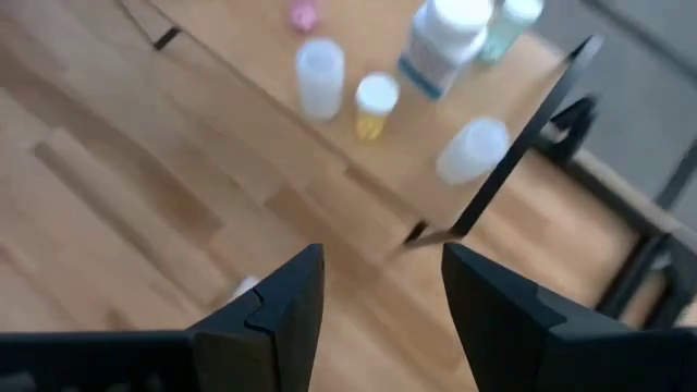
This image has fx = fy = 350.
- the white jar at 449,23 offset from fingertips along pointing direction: 142 mm
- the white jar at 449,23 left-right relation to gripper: right
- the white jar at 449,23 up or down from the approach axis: up
